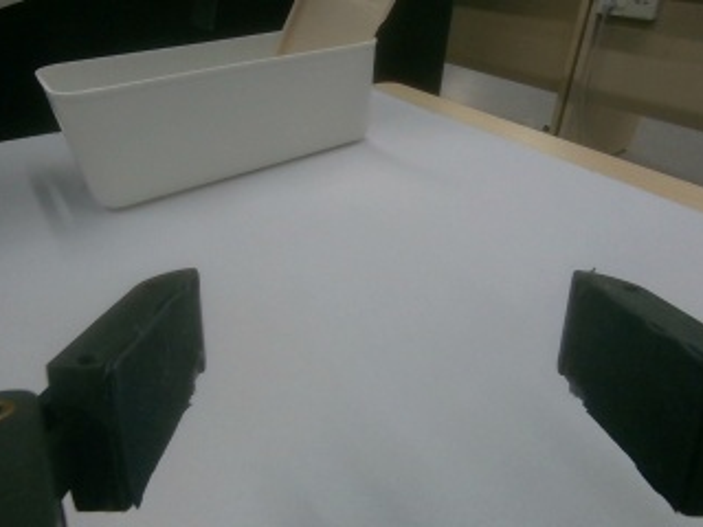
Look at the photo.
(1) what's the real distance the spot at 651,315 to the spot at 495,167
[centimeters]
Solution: 36.8 cm.
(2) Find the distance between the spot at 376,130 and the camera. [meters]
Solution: 0.502 m.
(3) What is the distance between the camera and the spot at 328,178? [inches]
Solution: 16.2 in.
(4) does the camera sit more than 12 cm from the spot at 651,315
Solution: Nope.
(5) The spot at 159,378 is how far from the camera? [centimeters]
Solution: 7.5 cm.
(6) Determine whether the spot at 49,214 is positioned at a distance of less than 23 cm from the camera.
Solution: Nope.
